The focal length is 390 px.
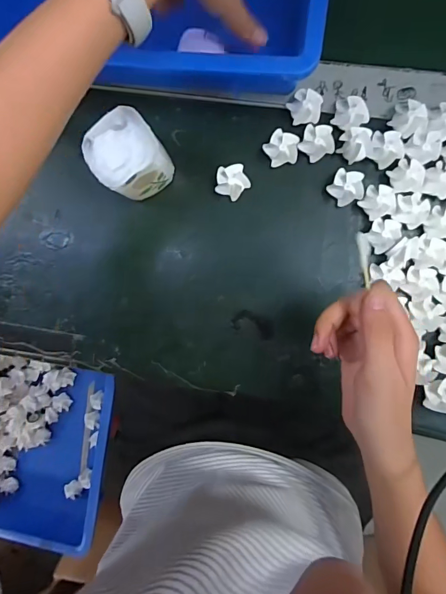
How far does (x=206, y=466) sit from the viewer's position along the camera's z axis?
532 millimetres

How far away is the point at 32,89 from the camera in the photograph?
0.713 feet

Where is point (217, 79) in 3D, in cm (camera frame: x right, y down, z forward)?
(-0.5, -21.4, 38.4)

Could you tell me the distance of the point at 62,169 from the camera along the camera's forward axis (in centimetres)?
42.5

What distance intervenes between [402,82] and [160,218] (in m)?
0.277

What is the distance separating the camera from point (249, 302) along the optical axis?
414 mm

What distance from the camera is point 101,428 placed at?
0.646 meters

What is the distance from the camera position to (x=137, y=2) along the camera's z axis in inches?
8.96

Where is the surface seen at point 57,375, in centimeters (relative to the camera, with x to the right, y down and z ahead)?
(-29.1, 13.8, 68.9)

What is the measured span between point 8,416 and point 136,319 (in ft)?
1.380

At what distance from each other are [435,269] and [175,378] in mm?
288

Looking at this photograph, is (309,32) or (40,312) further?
(40,312)

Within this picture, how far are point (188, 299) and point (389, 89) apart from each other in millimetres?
293

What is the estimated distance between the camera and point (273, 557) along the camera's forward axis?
329 mm

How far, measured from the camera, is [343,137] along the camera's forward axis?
0.386 m

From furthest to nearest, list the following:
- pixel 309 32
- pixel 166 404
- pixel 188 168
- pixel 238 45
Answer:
pixel 166 404 > pixel 188 168 > pixel 238 45 > pixel 309 32

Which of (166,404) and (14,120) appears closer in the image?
(14,120)

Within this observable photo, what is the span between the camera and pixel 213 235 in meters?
0.418

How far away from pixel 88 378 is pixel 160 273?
0.381 metres

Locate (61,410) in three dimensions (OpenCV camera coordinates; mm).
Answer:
(-293, 206, 709)

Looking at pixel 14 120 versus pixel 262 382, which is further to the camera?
pixel 262 382

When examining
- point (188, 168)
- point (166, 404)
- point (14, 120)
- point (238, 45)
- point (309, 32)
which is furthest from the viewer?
point (166, 404)

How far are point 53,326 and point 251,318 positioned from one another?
0.223 m
